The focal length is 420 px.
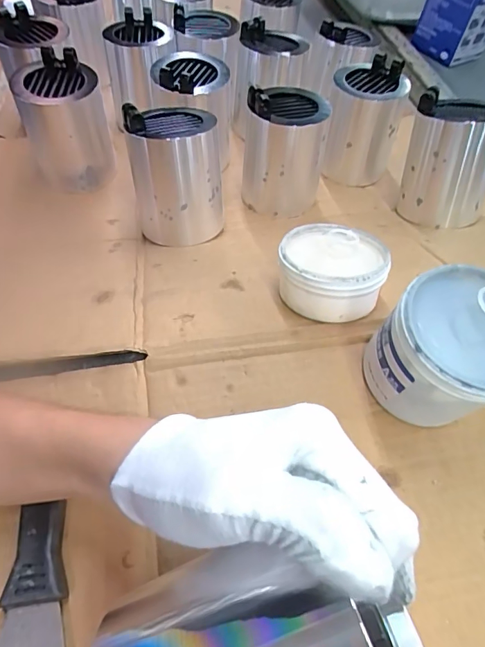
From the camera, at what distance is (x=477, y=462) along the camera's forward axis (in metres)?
0.282

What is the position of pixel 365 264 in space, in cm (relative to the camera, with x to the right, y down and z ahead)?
(9.2, -4.4, 31.3)

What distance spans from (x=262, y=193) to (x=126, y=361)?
26.8 cm

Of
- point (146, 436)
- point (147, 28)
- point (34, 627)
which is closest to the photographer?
point (146, 436)

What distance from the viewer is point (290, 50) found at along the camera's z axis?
53.0 centimetres

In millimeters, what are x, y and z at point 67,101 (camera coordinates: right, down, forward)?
(-174, -221, 418)

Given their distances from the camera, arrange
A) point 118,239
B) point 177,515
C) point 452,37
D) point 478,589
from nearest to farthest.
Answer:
point 177,515
point 478,589
point 118,239
point 452,37

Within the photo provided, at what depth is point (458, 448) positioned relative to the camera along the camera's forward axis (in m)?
0.286

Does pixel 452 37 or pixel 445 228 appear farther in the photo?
pixel 452 37

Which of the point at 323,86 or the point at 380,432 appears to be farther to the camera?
the point at 323,86

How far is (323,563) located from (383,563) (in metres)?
0.025

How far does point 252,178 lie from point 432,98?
20.1 centimetres

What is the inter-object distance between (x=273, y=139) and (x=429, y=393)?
0.974ft

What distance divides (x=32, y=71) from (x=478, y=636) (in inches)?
24.36

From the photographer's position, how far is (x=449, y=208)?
45.3cm

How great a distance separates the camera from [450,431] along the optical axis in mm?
292

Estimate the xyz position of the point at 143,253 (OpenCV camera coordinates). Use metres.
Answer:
(-0.102, -0.071, 0.431)

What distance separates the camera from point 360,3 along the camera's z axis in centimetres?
77.2

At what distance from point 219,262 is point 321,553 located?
310 mm

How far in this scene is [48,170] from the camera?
1.629ft

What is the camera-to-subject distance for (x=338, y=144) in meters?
0.509

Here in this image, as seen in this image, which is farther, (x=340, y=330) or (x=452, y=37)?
(x=452, y=37)

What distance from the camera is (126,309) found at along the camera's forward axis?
1.106 ft
